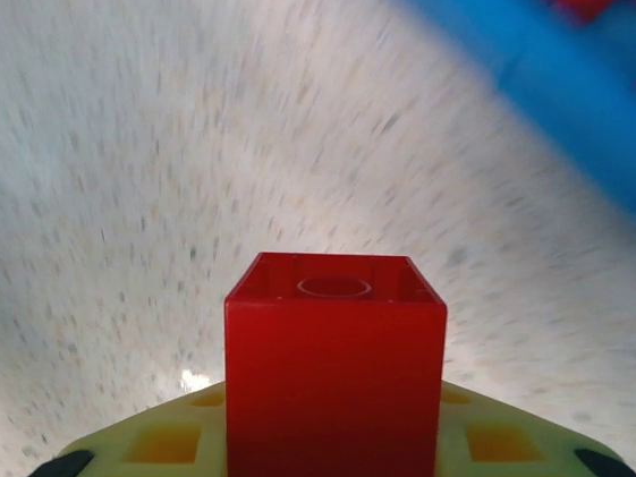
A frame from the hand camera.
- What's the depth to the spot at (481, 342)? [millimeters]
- roughly 184 millimeters
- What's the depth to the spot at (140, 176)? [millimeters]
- roughly 206 millimeters
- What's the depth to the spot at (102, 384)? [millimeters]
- roughly 206 millimeters
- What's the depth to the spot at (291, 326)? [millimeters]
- roughly 60 millimeters
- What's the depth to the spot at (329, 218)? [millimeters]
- roughly 194 millimeters
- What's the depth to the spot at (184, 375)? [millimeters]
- roughly 201 millimeters
